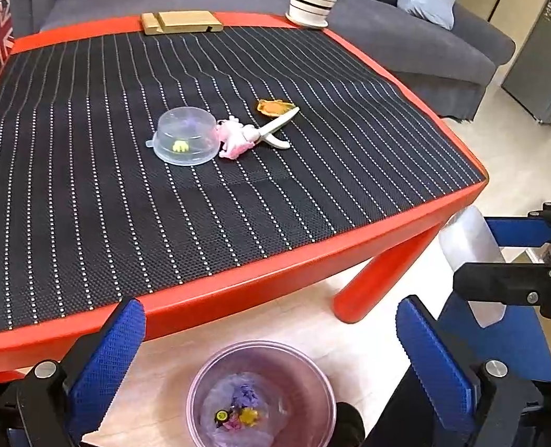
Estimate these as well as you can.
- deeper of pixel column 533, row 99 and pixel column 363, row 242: Pixel column 533, row 99
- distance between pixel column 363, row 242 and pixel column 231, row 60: 30.3 cm
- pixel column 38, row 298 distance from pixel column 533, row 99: 379.1 cm
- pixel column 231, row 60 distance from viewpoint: 39.3 cm
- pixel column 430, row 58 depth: 108.2 cm
